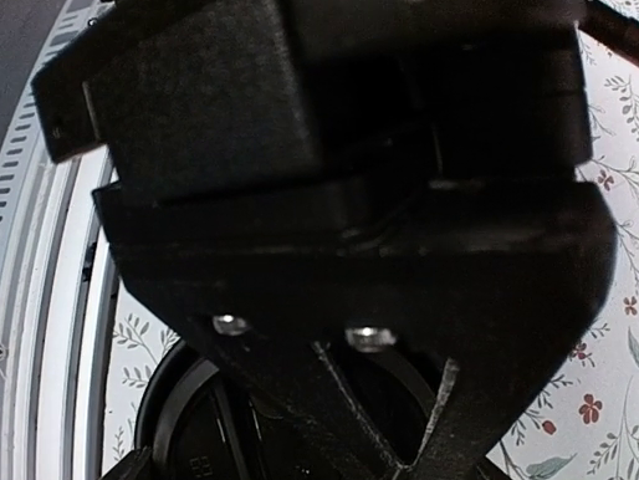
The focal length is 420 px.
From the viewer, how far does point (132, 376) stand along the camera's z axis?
0.21 metres

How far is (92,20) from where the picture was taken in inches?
11.69

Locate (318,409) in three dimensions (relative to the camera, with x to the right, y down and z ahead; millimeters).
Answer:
(0, 30, 71)

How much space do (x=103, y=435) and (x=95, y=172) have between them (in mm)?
168

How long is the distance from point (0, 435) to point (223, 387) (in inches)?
8.76

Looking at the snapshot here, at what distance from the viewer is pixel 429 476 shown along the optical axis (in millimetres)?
68

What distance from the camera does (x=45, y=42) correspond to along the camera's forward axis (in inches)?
11.82

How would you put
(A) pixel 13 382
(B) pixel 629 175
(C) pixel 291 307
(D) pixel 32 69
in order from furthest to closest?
(D) pixel 32 69
(B) pixel 629 175
(A) pixel 13 382
(C) pixel 291 307

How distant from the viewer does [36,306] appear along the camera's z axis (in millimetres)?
225

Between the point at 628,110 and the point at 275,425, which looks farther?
the point at 628,110

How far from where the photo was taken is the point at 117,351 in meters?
0.22

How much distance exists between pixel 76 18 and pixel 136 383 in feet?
1.06

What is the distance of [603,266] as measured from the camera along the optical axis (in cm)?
3.2

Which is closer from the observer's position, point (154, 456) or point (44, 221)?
point (154, 456)

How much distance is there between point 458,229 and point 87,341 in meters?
0.24

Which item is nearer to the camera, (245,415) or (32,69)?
(245,415)

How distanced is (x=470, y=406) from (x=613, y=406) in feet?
0.73

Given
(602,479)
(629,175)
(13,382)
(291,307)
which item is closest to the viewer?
(291,307)

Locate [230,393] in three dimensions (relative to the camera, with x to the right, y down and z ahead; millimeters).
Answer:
(-22, 39, 102)

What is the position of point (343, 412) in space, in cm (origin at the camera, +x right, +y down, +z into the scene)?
(0.4, 3.0, 7.0)

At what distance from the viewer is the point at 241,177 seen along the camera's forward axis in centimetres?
4.1

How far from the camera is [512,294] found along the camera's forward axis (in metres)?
0.04
